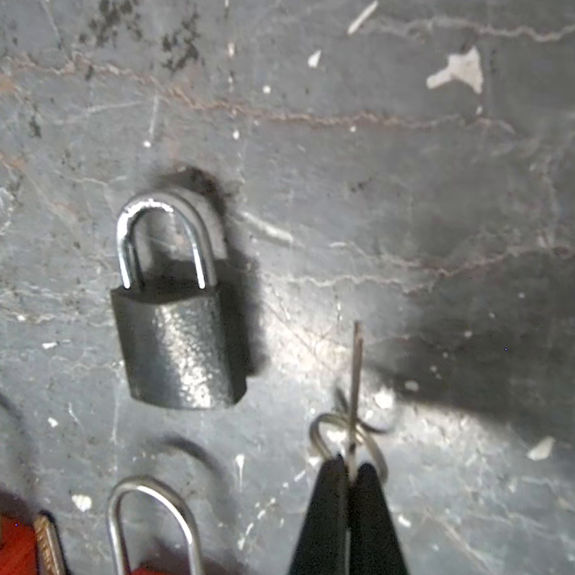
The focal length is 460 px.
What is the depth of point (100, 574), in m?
0.157
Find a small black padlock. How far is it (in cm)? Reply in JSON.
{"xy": [181, 369], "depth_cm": 11.3}
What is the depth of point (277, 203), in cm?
11.0
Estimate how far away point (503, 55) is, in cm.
9.1
